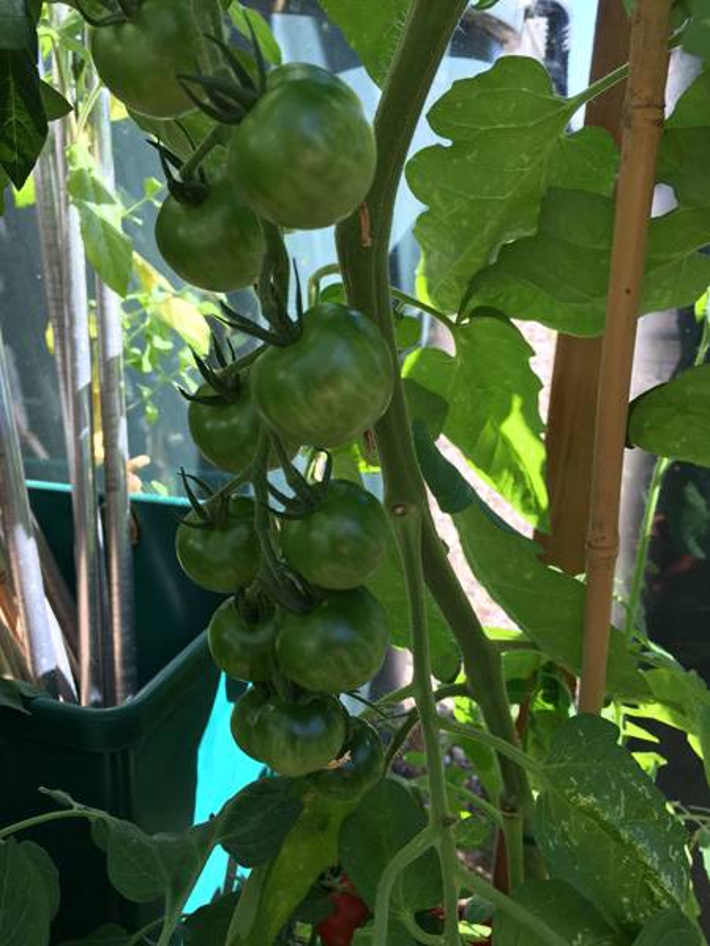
1. Point (706, 160) vs the tomato calyx located at (231, 87): how much deeper into the scene is the first? (Unit: metres) Leave out the unit.
0.093
2. Depth reading at the unripe tomato located at (303, 150)? (Unit: metres) Leave out the unit.
0.265
3. Is point (373, 388) further back in the scene than point (674, 275)? Reply YES or NO.
NO
